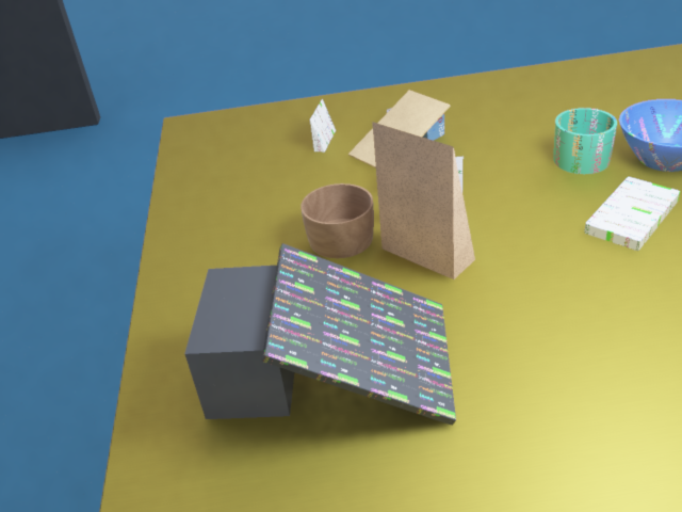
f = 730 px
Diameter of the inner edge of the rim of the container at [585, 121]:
0.073m
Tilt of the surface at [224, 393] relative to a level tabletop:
90°
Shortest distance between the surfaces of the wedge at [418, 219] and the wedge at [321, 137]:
0.250m
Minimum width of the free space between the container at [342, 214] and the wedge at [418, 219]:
0.013m
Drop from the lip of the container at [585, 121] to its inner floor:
0.058m
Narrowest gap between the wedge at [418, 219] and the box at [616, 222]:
0.144m
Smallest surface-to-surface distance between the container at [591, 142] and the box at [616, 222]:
0.048m
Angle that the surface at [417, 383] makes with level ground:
30°
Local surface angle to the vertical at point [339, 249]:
7°
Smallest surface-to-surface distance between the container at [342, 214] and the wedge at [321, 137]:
0.191m
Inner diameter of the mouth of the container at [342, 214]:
0.086m
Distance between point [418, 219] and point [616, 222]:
0.250m
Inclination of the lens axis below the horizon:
37°
